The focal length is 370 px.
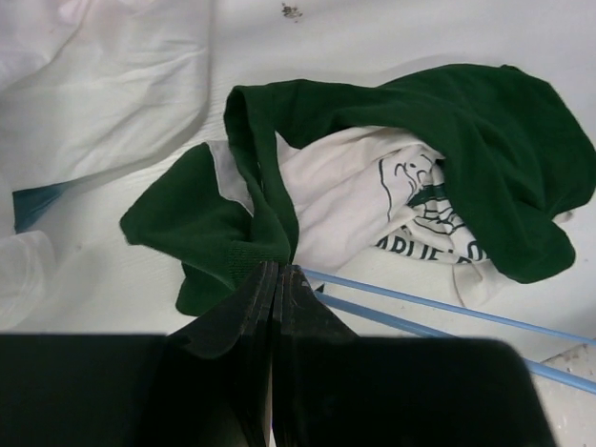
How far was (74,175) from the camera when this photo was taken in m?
0.31

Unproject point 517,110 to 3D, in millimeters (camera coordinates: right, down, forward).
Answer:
(205, -106, 349)

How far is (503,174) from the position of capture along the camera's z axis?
329 millimetres

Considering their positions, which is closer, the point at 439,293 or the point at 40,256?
the point at 40,256

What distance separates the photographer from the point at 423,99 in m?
0.31

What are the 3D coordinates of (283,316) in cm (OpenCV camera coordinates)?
(-0.3, 2.2, 8.9)

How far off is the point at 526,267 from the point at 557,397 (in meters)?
0.21

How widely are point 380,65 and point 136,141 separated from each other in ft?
0.81

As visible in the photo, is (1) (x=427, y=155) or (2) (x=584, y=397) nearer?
(1) (x=427, y=155)

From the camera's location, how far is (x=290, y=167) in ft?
1.00

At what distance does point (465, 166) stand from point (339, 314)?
0.602 feet

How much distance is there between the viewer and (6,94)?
264 mm

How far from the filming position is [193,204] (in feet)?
0.90

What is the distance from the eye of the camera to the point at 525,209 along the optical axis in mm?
337

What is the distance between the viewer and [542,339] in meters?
0.42

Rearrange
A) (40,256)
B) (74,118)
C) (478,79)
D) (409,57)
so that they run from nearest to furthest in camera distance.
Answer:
(40,256), (74,118), (478,79), (409,57)

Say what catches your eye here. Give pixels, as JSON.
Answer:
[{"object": "green fabric", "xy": [229, 233]}]

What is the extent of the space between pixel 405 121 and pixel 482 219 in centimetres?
11.2
